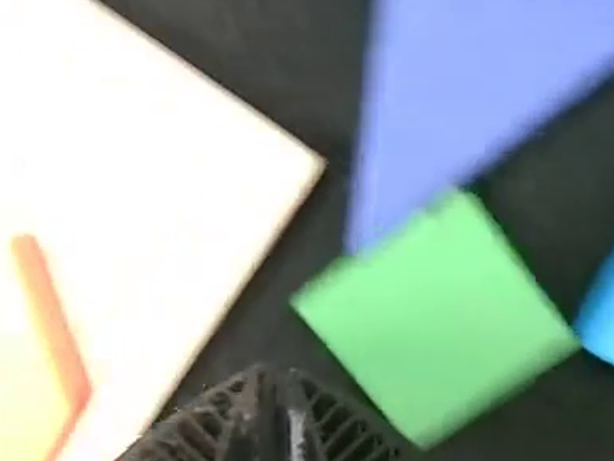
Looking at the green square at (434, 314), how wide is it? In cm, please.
3.8

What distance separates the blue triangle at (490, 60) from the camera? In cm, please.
11.9

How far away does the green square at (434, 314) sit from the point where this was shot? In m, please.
0.134

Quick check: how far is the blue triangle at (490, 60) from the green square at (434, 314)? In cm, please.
4.5

